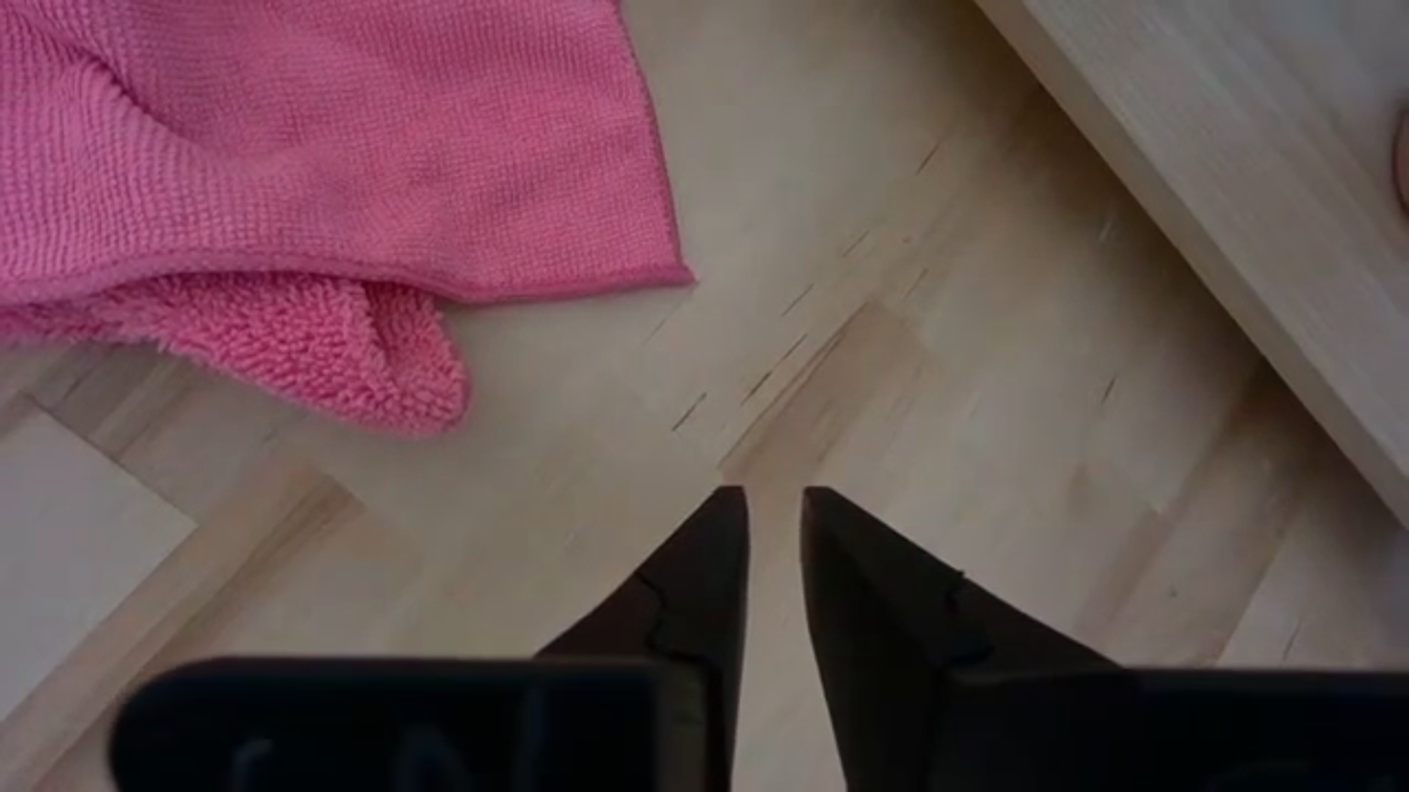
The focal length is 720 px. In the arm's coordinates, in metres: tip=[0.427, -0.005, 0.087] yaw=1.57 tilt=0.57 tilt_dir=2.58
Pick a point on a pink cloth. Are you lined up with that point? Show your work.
Pink cloth: pixel (296, 163)
Going straight down, the gripper lands at: (642, 512)
Offset right in the picture ≈ -0.084 m
Offset up in the picture ≈ 0.075 m
Picture right, in the arm's axes = (cos(yaw), sin(yaw)) = (cos(1.57), sin(1.57)) = (0.001, 1.000)
Picture up, in the arm's axes = (-sin(yaw), cos(yaw)) = (-1.000, 0.001)
Move = offset right × picture right + offset up × picture up = -0.084 × (0.001, 1.000) + 0.075 × (-1.000, 0.001) = (-0.075, -0.084) m
Target = tip + move = (0.427, -0.005) + (-0.075, -0.084) = (0.352, -0.089) m
Length of the move = √((-0.075)² + (-0.084)²) = 0.113 m
Lined up (within 0.02 m)? 0.113 ≥ 0.02, so no
